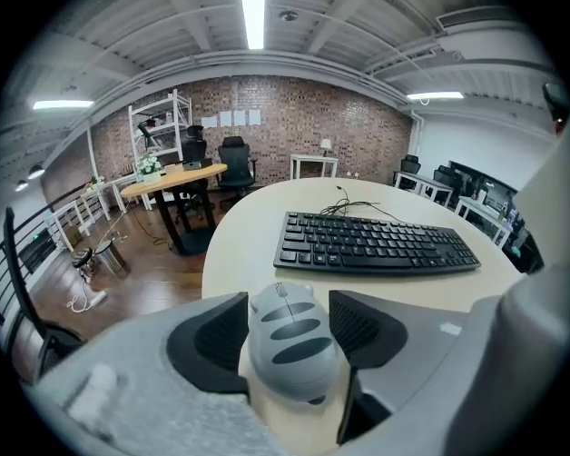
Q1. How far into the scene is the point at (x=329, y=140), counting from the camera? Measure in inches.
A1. 94.1 inches

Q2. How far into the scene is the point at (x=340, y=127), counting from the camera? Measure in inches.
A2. 97.7 inches

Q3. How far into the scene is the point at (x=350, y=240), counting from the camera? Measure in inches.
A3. 7.8 inches

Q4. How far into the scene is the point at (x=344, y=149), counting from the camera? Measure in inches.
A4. 109.1 inches

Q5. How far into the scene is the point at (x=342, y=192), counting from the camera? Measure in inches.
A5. 19.8 inches

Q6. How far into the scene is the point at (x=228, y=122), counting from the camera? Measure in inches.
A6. 82.4 inches

